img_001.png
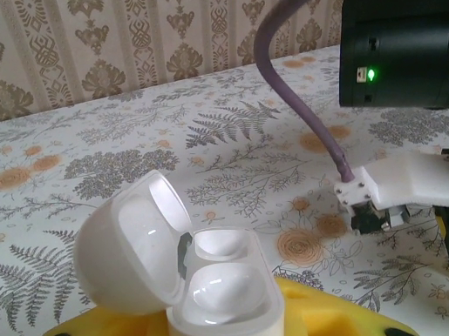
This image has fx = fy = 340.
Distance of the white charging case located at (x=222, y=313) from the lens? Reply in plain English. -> The camera sees the white charging case located at (x=222, y=313) at a depth of 6.1 cm.
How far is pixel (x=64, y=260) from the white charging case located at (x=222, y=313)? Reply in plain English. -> From pixel (x=64, y=260) to the white charging case located at (x=222, y=313) it is 27.7 cm.
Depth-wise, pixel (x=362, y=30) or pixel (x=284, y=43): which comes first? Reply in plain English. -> Between pixel (x=362, y=30) and pixel (x=284, y=43), the one more in the foreground is pixel (x=362, y=30).
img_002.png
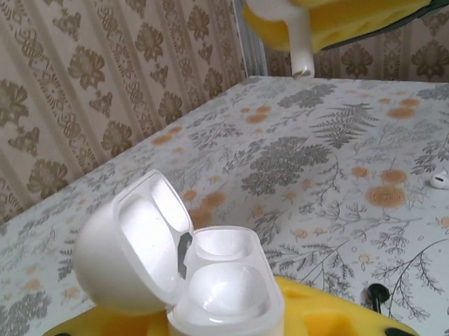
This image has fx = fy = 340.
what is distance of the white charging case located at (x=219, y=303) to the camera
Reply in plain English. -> The camera's distance to the white charging case located at (x=219, y=303) comes out to 6.0 cm.
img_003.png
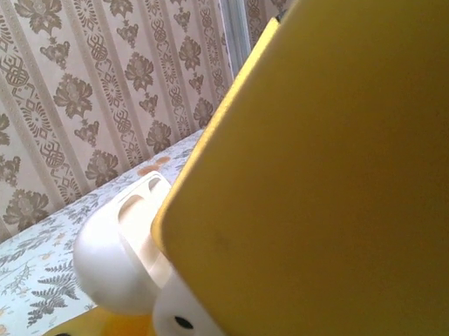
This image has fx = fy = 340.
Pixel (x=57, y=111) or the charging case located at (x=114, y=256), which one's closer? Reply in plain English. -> The charging case located at (x=114, y=256) and pixel (x=57, y=111) differ in depth, and the closer of them is the charging case located at (x=114, y=256).
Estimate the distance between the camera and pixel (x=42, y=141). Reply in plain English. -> Pixel (x=42, y=141) has a depth from the camera of 52.7 cm.
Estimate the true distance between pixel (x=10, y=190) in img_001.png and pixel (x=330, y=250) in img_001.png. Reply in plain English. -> From pixel (x=10, y=190) in img_001.png to pixel (x=330, y=250) in img_001.png it is 34.0 cm.
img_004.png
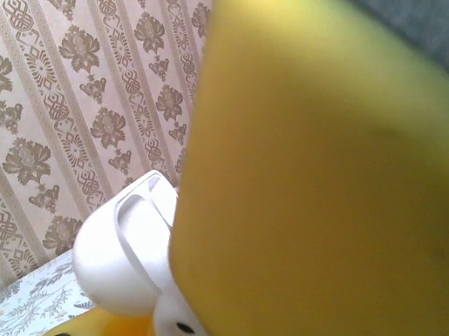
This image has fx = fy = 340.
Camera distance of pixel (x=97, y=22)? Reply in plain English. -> As far as I can tell, pixel (x=97, y=22) is 55.6 cm from the camera.
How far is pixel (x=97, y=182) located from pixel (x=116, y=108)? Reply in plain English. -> Measured in 3D, the distance from pixel (x=97, y=182) to pixel (x=116, y=108) is 13.5 cm.
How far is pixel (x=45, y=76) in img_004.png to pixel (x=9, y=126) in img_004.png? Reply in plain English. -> The real-world distance between pixel (x=45, y=76) in img_004.png and pixel (x=9, y=126) in img_004.png is approximately 9.2 cm.
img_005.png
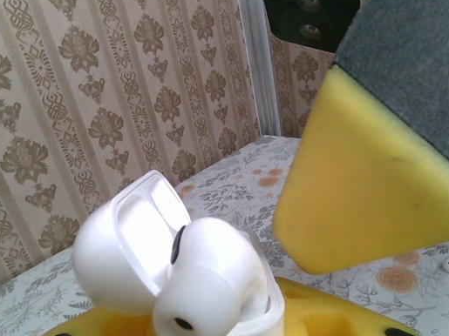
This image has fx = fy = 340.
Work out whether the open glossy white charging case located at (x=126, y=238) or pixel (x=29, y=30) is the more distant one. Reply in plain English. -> Of the two, the open glossy white charging case located at (x=126, y=238) and pixel (x=29, y=30), the farther is pixel (x=29, y=30).
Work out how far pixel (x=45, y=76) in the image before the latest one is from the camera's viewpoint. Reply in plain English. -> The camera sees pixel (x=45, y=76) in the image before the latest one at a depth of 50.9 cm.
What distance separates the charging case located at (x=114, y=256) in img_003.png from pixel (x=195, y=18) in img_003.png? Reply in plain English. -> A straight line from the charging case located at (x=114, y=256) in img_003.png to pixel (x=195, y=18) in img_003.png would be 76.3 cm long.
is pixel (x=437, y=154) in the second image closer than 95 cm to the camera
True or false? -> true
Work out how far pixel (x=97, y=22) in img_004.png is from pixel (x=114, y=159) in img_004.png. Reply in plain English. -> Pixel (x=114, y=159) in img_004.png lies at a distance from pixel (x=97, y=22) in img_004.png of about 23.1 cm.
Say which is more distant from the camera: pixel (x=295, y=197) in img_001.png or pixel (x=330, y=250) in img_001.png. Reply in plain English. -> Of pixel (x=295, y=197) in img_001.png and pixel (x=330, y=250) in img_001.png, the camera is farther from pixel (x=295, y=197) in img_001.png.
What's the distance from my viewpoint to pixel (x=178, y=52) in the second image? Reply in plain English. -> Seen from the camera, pixel (x=178, y=52) in the second image lies at a depth of 70.6 cm.
